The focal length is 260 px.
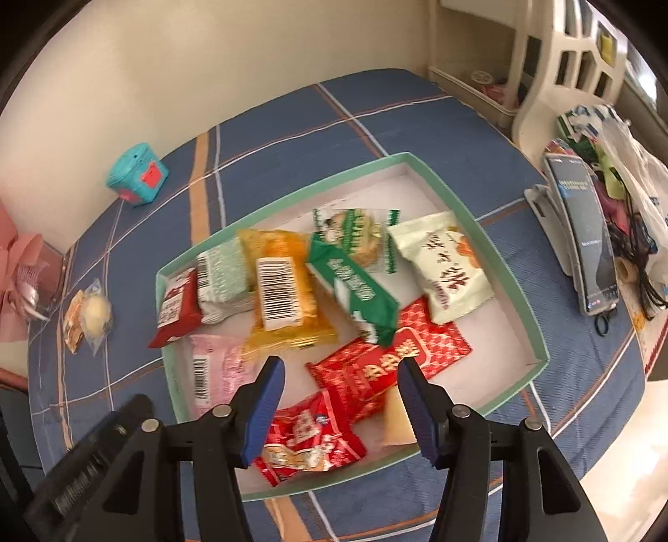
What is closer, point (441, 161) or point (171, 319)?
point (171, 319)

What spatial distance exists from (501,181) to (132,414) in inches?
15.32

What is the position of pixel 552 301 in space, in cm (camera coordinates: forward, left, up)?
(17.6, -19.8, -0.7)

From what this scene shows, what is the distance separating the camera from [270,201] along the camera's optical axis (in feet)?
0.843

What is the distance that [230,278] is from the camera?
20.1 centimetres

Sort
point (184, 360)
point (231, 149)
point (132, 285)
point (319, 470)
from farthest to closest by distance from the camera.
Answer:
point (231, 149), point (132, 285), point (184, 360), point (319, 470)

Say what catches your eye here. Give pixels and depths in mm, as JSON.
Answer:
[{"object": "pale pudding cup", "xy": [397, 421], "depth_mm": 143}, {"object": "yellow bread packet", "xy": [284, 300], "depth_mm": 161}, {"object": "teal box", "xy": [138, 173], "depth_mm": 266}, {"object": "small red packet", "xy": [309, 442], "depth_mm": 136}, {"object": "stand", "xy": [552, 224], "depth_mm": 197}, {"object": "mint-rimmed white tray", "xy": [501, 267], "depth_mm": 170}]

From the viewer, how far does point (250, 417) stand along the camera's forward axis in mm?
73

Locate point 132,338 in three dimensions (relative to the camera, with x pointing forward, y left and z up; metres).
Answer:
(0.233, 0.249, -0.054)

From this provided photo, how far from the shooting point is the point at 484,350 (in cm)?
17.4

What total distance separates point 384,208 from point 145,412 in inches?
9.43

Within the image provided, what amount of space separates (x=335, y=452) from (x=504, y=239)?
0.761ft

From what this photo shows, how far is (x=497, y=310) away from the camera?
182mm

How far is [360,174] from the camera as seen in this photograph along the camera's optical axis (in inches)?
8.87

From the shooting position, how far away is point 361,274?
0.160 metres

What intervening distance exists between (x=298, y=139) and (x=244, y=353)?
0.269m

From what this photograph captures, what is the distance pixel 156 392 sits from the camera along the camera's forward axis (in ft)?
0.675

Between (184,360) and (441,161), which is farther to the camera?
(441,161)
